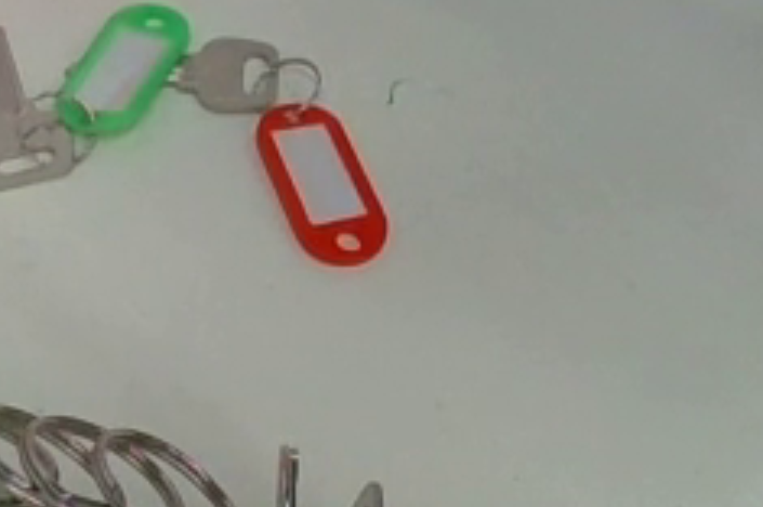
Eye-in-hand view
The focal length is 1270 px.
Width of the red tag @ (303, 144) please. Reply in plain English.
0.9 inches

